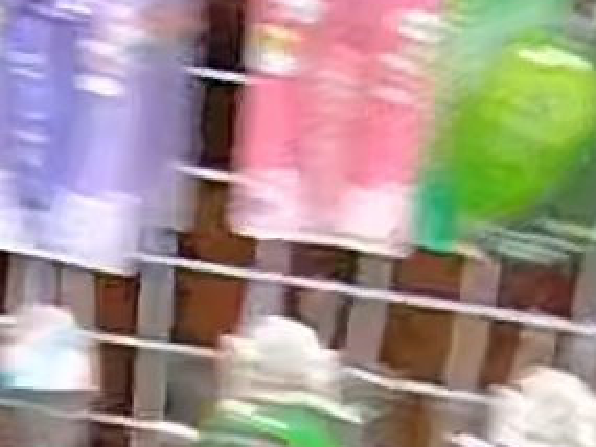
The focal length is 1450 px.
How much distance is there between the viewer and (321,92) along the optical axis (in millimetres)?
623

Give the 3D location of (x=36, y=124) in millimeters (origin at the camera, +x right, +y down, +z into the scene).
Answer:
(-101, -38, 562)

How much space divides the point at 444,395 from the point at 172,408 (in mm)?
134

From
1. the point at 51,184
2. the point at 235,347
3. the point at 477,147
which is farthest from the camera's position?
the point at 235,347

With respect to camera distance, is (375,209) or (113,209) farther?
(375,209)

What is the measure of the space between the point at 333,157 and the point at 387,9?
0.237 ft

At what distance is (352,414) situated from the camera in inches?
27.64

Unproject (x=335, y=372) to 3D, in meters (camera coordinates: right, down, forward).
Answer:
(0.018, 0.071, 0.692)

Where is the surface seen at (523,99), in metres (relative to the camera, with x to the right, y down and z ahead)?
(0.096, -0.053, 0.619)

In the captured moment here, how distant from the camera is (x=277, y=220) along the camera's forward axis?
656mm

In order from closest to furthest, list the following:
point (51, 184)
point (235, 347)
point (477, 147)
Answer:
point (51, 184) → point (477, 147) → point (235, 347)

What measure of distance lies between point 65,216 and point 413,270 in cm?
17.0

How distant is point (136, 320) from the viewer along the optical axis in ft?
2.29

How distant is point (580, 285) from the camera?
2.161ft

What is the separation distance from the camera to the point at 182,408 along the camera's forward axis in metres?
0.72

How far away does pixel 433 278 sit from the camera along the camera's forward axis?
0.67 metres

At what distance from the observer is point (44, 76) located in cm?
55.5

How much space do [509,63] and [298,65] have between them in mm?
89

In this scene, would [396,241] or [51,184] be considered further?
[396,241]

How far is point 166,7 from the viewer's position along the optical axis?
60.2cm

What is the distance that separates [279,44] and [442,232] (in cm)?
11.6

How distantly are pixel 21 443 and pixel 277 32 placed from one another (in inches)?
10.36
